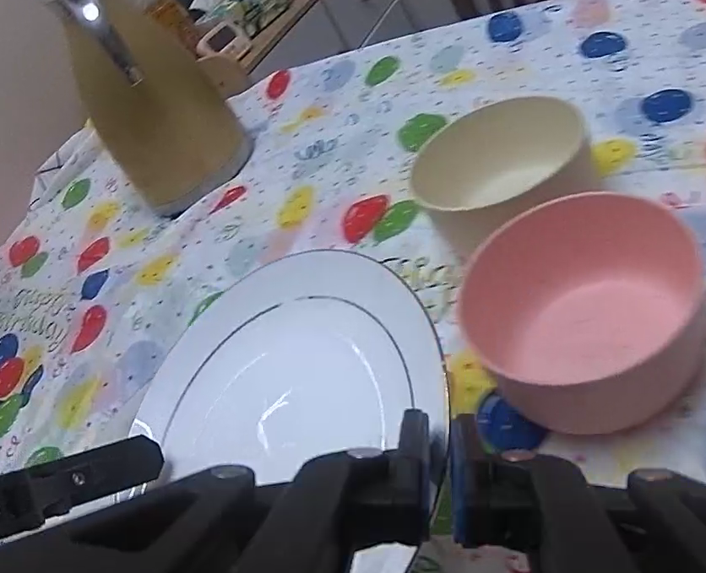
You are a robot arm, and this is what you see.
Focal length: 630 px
Out of the spot at pixel (35, 422) and the spot at pixel (307, 313), closest to the camera is the spot at pixel (307, 313).
The spot at pixel (301, 248) and the spot at pixel (309, 392) are 30 centimetres apart.
The distance from the camera to the spot at pixel (647, 121) is 39 centimetres.
The spot at pixel (35, 422) lies at a distance from the spot at pixel (647, 121) of about 54 centimetres.
The camera sees the spot at pixel (163, 451) at a depth of 21 centimetres.
Of the spot at pixel (301, 248) and the spot at pixel (309, 392), the one sitting further away is the spot at pixel (301, 248).
Relative to the camera, the spot at pixel (14, 527) sits at a depth of 16 centimetres.
